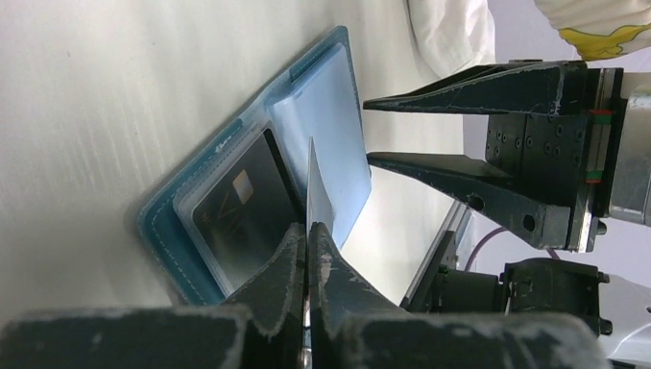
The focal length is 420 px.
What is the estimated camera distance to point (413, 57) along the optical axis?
0.371 m

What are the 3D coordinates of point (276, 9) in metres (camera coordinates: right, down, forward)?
(-0.022, -0.078, 0.182)

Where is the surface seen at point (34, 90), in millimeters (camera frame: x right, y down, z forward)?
(-70, -22, 96)

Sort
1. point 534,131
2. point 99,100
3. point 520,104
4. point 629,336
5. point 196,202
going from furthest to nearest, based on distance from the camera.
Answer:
point 629,336 > point 534,131 > point 520,104 > point 196,202 > point 99,100

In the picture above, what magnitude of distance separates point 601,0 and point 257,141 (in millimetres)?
132

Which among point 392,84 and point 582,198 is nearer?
point 582,198

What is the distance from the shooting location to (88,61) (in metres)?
0.107

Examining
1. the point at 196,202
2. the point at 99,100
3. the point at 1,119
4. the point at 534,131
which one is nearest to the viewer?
the point at 1,119

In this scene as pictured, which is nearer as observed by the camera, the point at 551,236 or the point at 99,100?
the point at 99,100

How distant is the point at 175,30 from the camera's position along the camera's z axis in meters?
0.133

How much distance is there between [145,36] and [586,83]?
0.540 ft

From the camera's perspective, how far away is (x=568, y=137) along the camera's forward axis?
0.182 meters

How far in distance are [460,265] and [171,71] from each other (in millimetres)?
536

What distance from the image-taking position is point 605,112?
0.170 metres

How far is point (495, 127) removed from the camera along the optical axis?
25.3 cm

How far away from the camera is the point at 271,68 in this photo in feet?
0.594

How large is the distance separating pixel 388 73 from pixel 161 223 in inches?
9.22

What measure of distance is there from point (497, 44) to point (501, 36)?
13 millimetres

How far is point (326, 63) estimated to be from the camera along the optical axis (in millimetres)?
200

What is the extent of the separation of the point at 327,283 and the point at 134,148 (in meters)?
0.073

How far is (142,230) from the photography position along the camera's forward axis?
0.394ft

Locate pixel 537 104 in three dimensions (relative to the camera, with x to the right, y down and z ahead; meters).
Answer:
(0.091, -0.034, 0.179)

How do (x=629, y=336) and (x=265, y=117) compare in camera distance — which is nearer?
(x=265, y=117)
